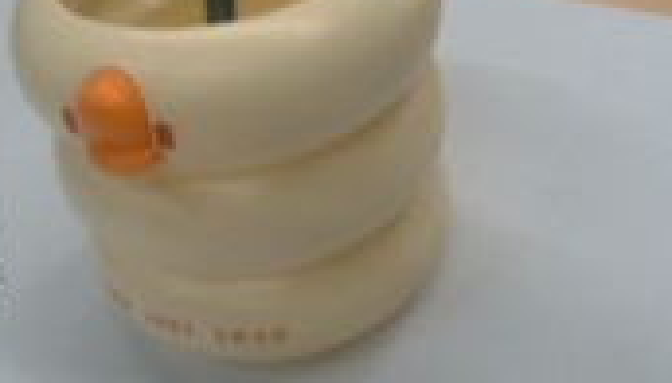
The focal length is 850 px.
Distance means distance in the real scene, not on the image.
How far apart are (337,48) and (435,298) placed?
9.3 cm

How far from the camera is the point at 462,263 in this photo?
9.82 inches

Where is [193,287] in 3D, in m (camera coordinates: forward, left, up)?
(0.209, 0.035, -0.023)

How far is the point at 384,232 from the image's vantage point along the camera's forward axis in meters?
0.215

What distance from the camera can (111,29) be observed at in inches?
6.82

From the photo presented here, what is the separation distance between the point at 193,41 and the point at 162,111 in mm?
15

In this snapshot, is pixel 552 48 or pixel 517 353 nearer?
pixel 517 353

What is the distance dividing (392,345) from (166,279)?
6.3cm

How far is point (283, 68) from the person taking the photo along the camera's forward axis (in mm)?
169

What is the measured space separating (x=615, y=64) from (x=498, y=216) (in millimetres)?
95

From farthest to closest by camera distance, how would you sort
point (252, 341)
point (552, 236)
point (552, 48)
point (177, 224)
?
point (552, 48) > point (552, 236) > point (252, 341) > point (177, 224)

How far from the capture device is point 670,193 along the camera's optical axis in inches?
10.29

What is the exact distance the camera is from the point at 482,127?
11.69 inches

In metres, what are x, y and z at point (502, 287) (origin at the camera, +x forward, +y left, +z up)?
(0.241, -0.047, -0.027)

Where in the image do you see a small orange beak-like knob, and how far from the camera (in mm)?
(115,111), 168 mm

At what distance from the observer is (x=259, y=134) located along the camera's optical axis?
0.174 metres

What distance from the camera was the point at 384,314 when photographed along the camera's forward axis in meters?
0.225

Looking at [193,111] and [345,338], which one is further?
[345,338]
